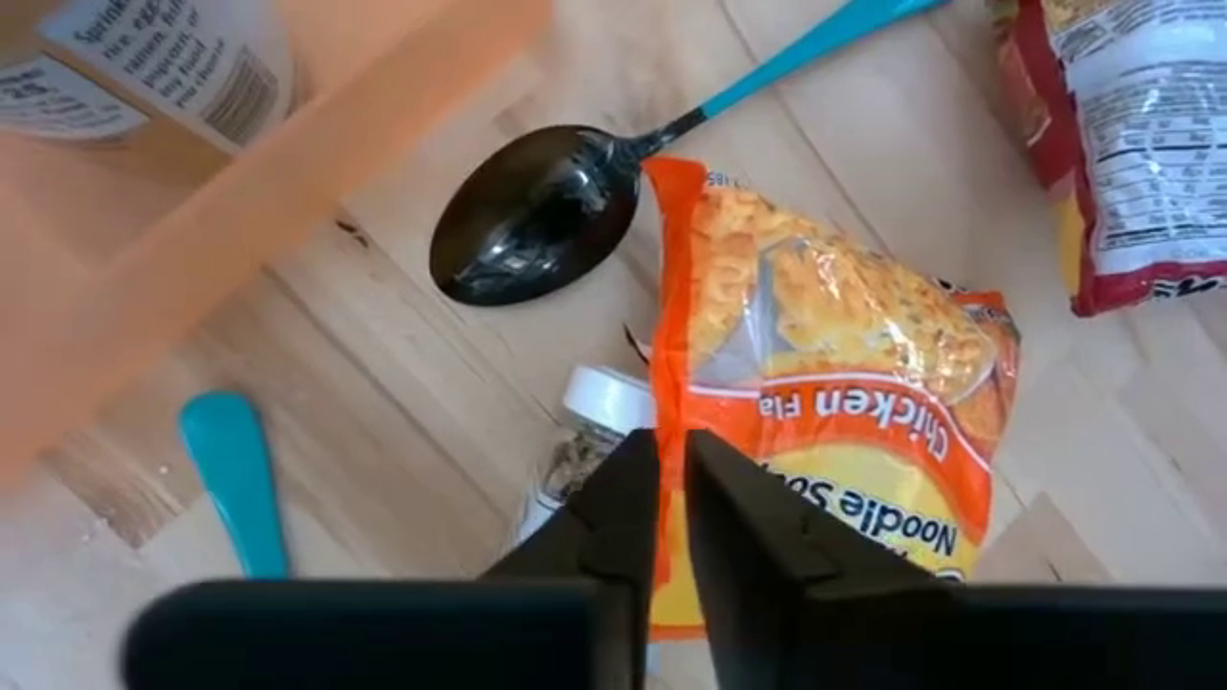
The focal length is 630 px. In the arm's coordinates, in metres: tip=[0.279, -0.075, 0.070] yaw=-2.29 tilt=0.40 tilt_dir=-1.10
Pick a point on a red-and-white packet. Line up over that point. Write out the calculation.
Red-and-white packet: pixel (1124, 133)
Spot straight below the gripper: (627, 423)
Error right in the picture: about 0.134 m
Error up in the picture: about 0.076 m
Picture right, in the arm's axes = (cos(yaw), sin(yaw)) = (cos(-2.29), sin(-2.29)) = (-0.659, -0.752)
Picture up, in the arm's axes = (-sin(yaw), cos(yaw)) = (0.752, -0.659)
Move = error right * picture right + error up * picture up = 0.134 * (-0.659, -0.752) + 0.076 * (0.752, -0.659) = (-0.031, -0.151) m
Target = tip + move = (0.279, -0.075) + (-0.031, -0.151) = (0.248, -0.226) m
Length of the move = sqrt((-0.031)^2 + (-0.151)^2) = 0.154 m
Lined up before the move (within 0.02 m)? 0.154 >= 0.02, so no
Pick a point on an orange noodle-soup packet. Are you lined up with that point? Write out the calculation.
Orange noodle-soup packet: pixel (842, 414)
Spot straight below the gripper: (627, 423)
Error right in the picture: about 0.048 m
Error up in the picture: about 0.002 m
Picture right, in the arm's axes = (cos(yaw), sin(yaw)) = (cos(-2.29), sin(-2.29)) = (-0.659, -0.752)
Picture up, in the arm's axes = (-sin(yaw), cos(yaw)) = (0.752, -0.659)
Move = error right * picture right + error up * picture up = 0.048 * (-0.659, -0.752) + 0.002 * (0.752, -0.659) = (-0.030, -0.037) m
Target = tip + move = (0.279, -0.075) + (-0.030, -0.037) = (0.249, -0.112) m
Length of the move = sqrt((-0.030)^2 + (-0.037)^2) = 0.048 m
Lined up (within 0.02 m)? 0.048 >= 0.02, so no
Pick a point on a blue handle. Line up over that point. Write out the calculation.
Blue handle: pixel (808, 52)
Spot straight below the gripper: (627, 423)
Error right in the picture: about 0.062 m
Error up in the picture: about 0.110 m
Picture right, in the arm's axes = (cos(yaw), sin(yaw)) = (cos(-2.29), sin(-2.29)) = (-0.659, -0.752)
Picture up, in the arm's axes = (-sin(yaw), cos(yaw)) = (0.752, -0.659)
Move = error right * picture right + error up * picture up = 0.062 * (-0.659, -0.752) + 0.110 * (0.752, -0.659) = (0.042, -0.119) m
Target = tip + move = (0.279, -0.075) + (0.042, -0.119) = (0.321, -0.194) m
Length of the move = sqrt(0.042^2 + (-0.119)^2) = 0.126 m
Lined up before the move (within 0.02 m)? 0.126 >= 0.02, so no
